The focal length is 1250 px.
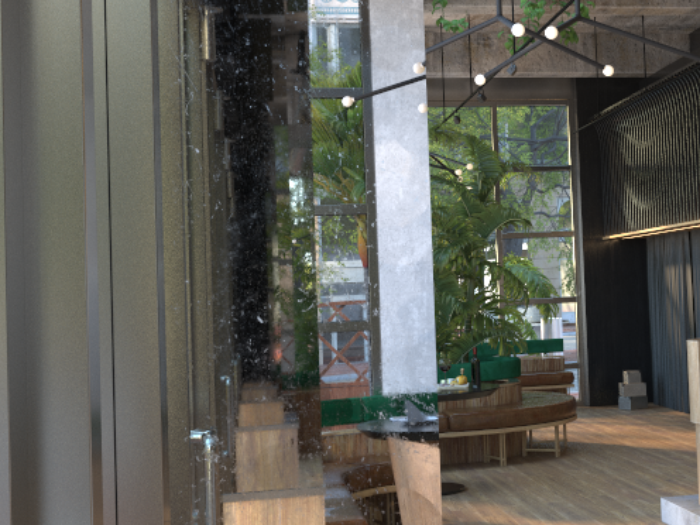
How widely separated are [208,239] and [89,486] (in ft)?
2.72

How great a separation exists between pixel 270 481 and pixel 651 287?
532 inches

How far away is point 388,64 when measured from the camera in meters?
1.83

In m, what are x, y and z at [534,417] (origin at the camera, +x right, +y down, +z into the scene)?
(1.54, 1.30, 10.42)

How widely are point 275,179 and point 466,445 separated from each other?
360 inches

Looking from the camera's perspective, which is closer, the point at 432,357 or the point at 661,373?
the point at 432,357

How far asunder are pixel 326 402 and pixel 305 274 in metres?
0.18

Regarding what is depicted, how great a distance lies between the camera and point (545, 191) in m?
15.3

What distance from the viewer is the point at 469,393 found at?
8.87 metres

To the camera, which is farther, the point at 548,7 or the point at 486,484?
the point at 548,7

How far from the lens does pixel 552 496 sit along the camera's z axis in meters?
8.74

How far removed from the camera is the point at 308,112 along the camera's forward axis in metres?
1.82

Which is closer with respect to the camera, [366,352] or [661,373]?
[366,352]

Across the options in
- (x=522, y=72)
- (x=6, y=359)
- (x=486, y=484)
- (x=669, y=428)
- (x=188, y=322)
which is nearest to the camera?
(x=6, y=359)

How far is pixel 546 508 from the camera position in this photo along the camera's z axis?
8.26 m

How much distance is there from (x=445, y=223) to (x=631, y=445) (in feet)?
8.78

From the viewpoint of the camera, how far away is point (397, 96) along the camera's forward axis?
1833 mm

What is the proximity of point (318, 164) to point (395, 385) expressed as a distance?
13.3 inches

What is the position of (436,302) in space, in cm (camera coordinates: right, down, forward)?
(77, 36, 1115)

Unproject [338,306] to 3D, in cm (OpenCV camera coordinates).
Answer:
(-2, 6, 182)

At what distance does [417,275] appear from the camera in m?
1.83

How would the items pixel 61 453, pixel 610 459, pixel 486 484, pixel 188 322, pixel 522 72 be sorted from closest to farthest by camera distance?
pixel 61 453, pixel 188 322, pixel 486 484, pixel 610 459, pixel 522 72

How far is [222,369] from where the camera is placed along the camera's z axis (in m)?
1.80
